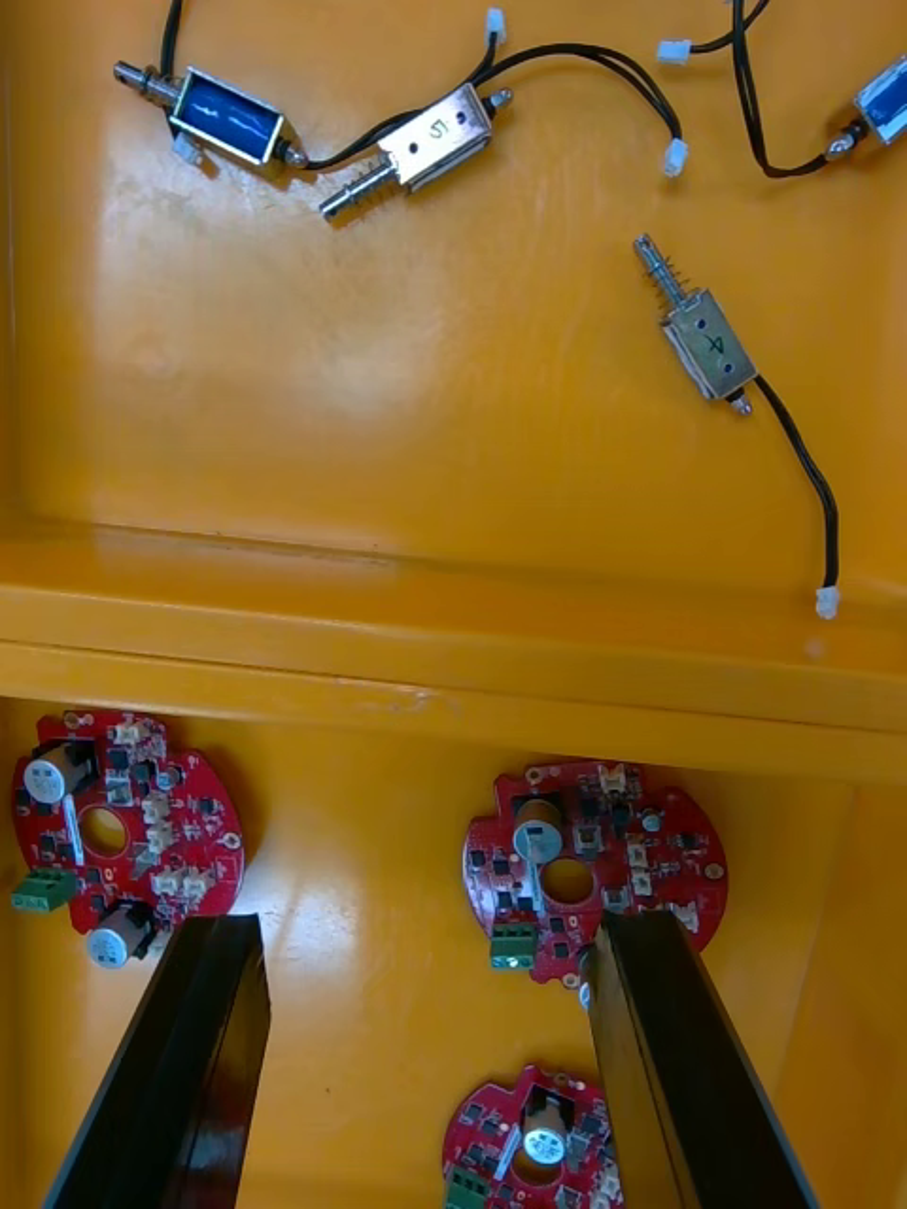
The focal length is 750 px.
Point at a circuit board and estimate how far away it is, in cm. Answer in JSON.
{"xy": [628, 845], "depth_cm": 25.3}
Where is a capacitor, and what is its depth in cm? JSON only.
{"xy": [127, 930], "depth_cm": 25.7}
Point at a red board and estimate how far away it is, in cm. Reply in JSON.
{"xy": [480, 1136], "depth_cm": 29.4}
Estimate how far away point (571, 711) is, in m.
0.189
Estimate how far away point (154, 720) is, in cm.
25.2
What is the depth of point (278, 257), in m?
0.227
